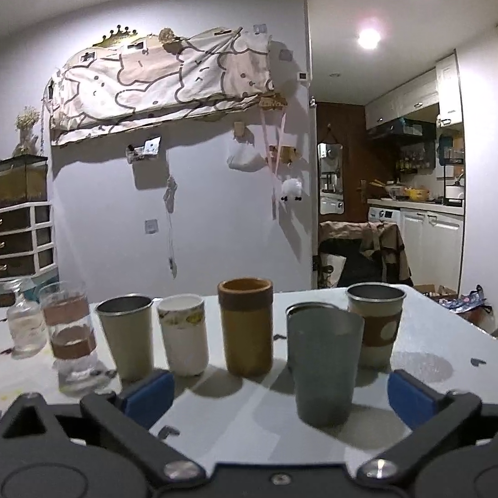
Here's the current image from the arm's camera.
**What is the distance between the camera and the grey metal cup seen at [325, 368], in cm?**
approximately 31.2 cm

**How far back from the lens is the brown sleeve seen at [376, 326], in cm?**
approximately 42.0 cm

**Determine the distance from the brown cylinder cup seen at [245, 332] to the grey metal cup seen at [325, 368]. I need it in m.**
approximately 0.143 m

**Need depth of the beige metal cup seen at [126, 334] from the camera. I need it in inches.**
approximately 15.6 in

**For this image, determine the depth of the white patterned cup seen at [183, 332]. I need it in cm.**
approximately 40.9 cm

